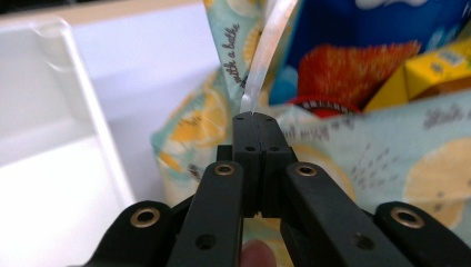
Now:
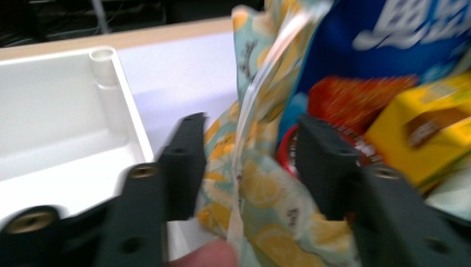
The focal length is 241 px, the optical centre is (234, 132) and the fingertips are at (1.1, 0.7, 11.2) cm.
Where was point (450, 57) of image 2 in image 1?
[463, 15]
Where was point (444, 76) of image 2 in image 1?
[450, 41]
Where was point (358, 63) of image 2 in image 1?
[360, 26]
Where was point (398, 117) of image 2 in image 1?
[405, 88]
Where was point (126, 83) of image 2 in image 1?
[82, 65]
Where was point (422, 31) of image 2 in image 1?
out of view
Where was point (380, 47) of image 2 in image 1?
[390, 3]
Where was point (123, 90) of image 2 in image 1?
[80, 74]
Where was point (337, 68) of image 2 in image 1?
[333, 33]
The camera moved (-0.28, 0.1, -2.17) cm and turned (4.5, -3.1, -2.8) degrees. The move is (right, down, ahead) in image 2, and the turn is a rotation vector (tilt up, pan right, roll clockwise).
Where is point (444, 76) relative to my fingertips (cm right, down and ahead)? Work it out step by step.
Same point in image 1: (450, 41)
Lens distortion: small
Corrected for the turn = (450, 41) rotated by (-4.5, 3.1, 2.8) degrees = (473, 69)
Disparity in x = 473 − 444 = 29 px
Pixels from centre = 473 − 234 = 239 px
Depth = (focal length × move right − pixels from centre × move ahead) / disparity = (241 × (-0.28) − 239 × (-2.17)) / 29 = (-67.48 − (-518.63)) / 29 = 451.15 / 29 = 15.6 cm
Right of the camera ≈ 13.8 cm
Down from the camera ≈ -3.7 cm
From the fingertips = (right, down, depth) − fingertips = (13.8, -3.7, 15.6) − (1.1, 0.7, 11.2) = (12.7, -4.4, 4.4) cm
Between the fingers? no
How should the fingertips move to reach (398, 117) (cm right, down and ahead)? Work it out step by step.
Same point in image 1: (405, 88)
Lens distortion: small
Corrected for the turn = (405, 88) rotated by (-4.5, 3.1, 2.8) degrees = (425, 115)
Disparity in x = 425 − 398 = 27 px
Pixels from centre = 425 − 234 = 191 px
Depth = (focal length × move right − pixels from centre × move ahead) / disparity = (241 × (-0.28) − 191 × (-2.17)) / 27 = (-67.48 − (-414.47)) / 27 = 346.99 / 27 = 12.9 cm
Right of the camera = (x − centre x) × depth / focal length = (398 − 234) × 12.9 / 241 = 8.8 cm
Down from the camera = (y − centre y) × depth / focal length = (117 − 132) × 12.9 / 241 = -0.8 cm
From the fingertips = (right, down, depth) − fingertips = (8.8, -0.8, 12.9) − (1.1, 0.7, 11.2) = (7.7, -1.5, 1.7) cm
Between the fingers? no
